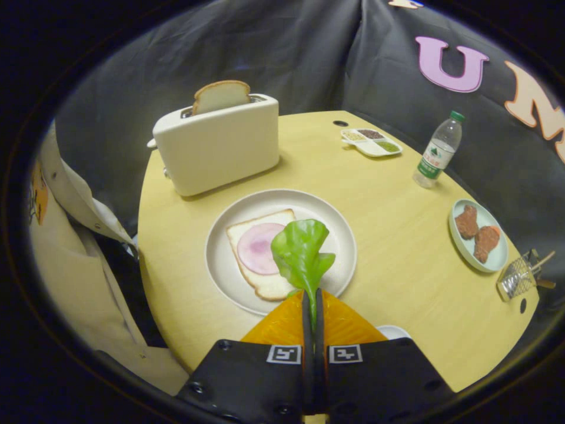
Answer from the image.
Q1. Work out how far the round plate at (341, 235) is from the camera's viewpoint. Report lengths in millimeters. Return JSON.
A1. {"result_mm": 270}

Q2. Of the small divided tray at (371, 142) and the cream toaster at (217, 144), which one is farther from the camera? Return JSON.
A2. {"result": "small divided tray"}

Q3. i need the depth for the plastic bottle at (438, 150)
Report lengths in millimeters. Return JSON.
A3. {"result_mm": 288}

